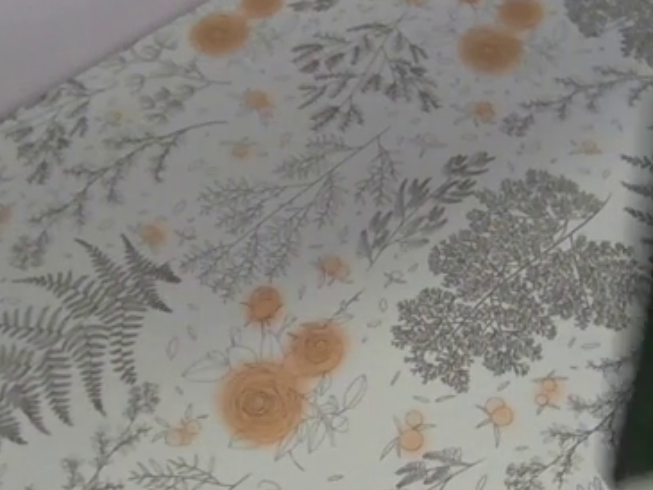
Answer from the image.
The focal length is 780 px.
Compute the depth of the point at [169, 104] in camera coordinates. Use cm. 50.2 centimeters
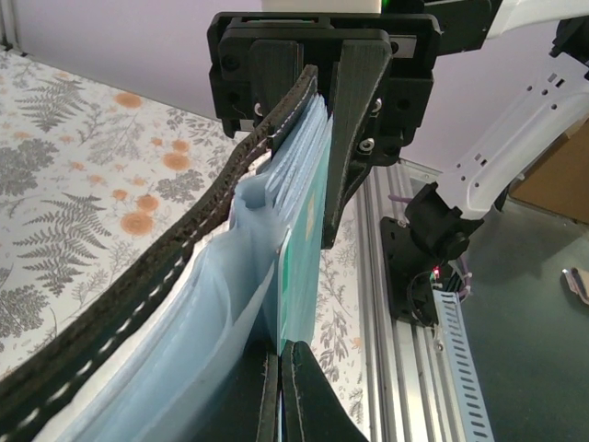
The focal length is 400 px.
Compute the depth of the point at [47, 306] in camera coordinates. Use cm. 40.2 centimeters
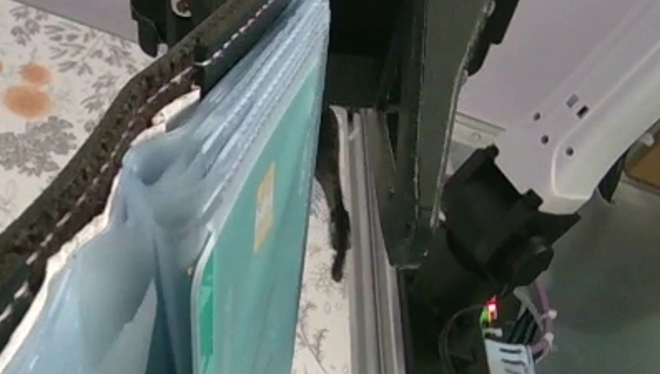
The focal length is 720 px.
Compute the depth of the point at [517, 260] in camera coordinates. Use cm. 54.5 centimeters
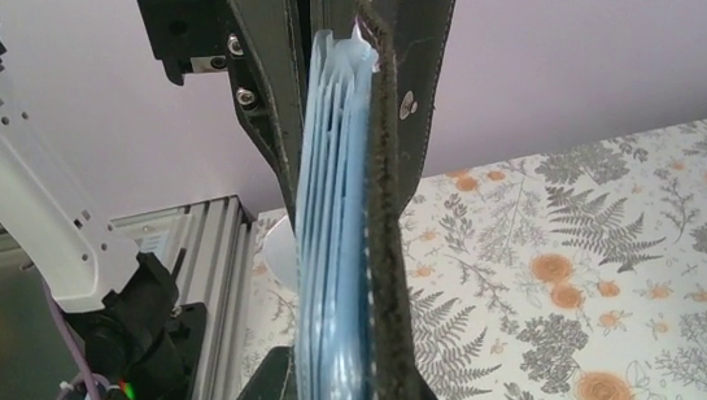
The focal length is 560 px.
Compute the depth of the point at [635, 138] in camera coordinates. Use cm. 72.5 centimeters
